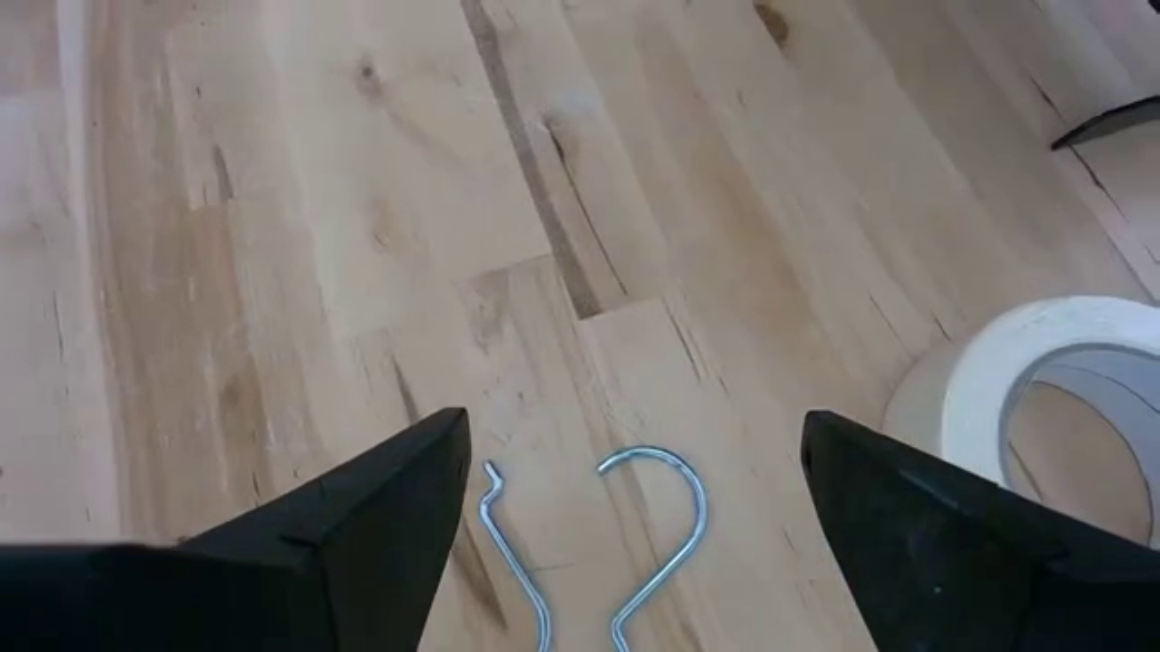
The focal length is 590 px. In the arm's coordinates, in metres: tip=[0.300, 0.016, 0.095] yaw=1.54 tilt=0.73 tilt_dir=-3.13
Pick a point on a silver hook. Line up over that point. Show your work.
Silver hook: pixel (642, 451)
Going straight down, the gripper lands at: (623, 487)
Gap right in the image ≈ 0.007 m
Gap up in the image ≈ 0.012 m
Image right, in the arm's axes = (cos(yaw), sin(yaw)) = (cos(1.54), sin(1.54)) = (0.031, 1.000)
Image up, in the arm's axes = (-sin(yaw), cos(yaw)) = (-1.000, 0.031)
Move = gap right × image right + gap up × image up = 0.007 × (0.031, 1.000) + 0.012 × (-1.000, 0.031) = (-0.012, 0.007) m
New position = tip + move = (0.300, 0.016) + (-0.012, 0.007) = (0.288, 0.023) m
Length of the move = √((-0.012)² + 0.007²) = 0.014 m
Lined up already (within 0.02 m)? 0.014 < 0.02, so yes
